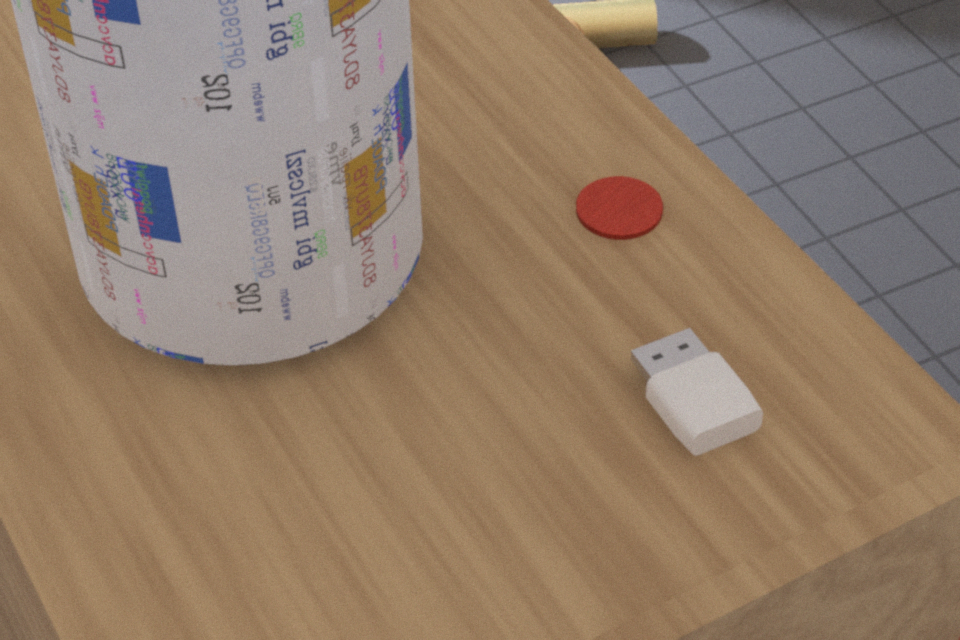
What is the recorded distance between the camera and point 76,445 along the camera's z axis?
0.371 meters

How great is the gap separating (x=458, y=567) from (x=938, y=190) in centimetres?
71.1

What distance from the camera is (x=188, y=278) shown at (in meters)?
0.360

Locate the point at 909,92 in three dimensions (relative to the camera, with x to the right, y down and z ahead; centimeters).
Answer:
(24.8, -13.1, 106.1)

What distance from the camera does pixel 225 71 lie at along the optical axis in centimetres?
32.4

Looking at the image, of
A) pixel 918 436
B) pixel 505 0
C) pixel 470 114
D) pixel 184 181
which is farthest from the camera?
pixel 505 0

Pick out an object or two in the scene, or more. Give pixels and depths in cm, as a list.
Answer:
- coin (619, 208): 41.4 cm

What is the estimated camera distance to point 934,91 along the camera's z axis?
1061 mm

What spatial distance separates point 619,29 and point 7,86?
66.6cm

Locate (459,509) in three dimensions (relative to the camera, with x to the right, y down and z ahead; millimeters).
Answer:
(-4, 37, 357)

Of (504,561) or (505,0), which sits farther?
(505,0)

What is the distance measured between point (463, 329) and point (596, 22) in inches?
28.00

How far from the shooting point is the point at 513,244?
40.9 centimetres

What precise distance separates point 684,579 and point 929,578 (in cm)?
6.1

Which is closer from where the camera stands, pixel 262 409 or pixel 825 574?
pixel 825 574

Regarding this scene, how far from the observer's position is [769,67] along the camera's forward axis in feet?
3.542

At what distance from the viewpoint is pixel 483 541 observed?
0.352 meters

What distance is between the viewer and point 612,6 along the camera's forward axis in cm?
108.0
